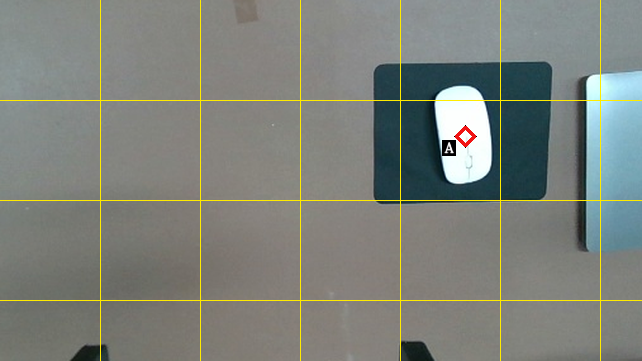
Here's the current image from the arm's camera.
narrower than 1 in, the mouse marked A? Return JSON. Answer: {"value": false}
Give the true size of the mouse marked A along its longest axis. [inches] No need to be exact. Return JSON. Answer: {"value_in": 4}
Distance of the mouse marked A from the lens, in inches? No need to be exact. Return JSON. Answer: {"value_in": 22}
